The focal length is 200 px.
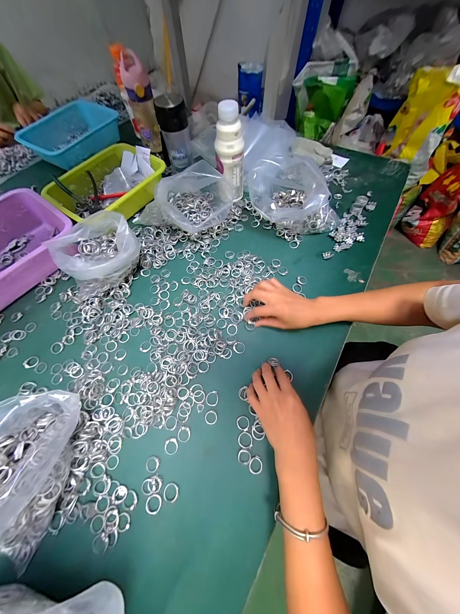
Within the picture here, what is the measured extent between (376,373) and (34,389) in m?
0.54

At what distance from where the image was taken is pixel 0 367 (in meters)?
0.37

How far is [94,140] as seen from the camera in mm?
621

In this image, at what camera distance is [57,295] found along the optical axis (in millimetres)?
434

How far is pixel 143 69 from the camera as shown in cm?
51.9

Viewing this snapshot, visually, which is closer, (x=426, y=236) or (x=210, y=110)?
(x=210, y=110)

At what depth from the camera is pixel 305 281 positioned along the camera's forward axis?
0.44 m

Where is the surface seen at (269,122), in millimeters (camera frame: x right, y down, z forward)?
(114, -534, 574)

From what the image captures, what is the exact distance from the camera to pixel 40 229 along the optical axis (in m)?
0.51

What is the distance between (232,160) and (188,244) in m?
0.21

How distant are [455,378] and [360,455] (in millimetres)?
113

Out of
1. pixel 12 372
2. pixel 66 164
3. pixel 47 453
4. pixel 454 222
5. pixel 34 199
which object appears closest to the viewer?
pixel 47 453

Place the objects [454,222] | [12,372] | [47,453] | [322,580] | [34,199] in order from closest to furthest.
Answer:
[322,580], [47,453], [12,372], [34,199], [454,222]

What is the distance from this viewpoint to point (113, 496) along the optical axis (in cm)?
28.7

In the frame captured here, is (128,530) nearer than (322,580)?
No

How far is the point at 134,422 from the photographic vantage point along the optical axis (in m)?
0.33

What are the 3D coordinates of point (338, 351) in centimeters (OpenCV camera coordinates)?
(20.3, 8.2, 37.1)

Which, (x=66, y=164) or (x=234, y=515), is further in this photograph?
(x=66, y=164)

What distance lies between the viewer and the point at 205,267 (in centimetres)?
45.8

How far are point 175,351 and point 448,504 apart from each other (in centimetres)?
35.5

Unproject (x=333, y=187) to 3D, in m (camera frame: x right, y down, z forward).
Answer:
(0.290, -0.334, 0.557)

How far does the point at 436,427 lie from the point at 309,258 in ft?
1.21

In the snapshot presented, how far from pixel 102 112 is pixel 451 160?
6.110 ft
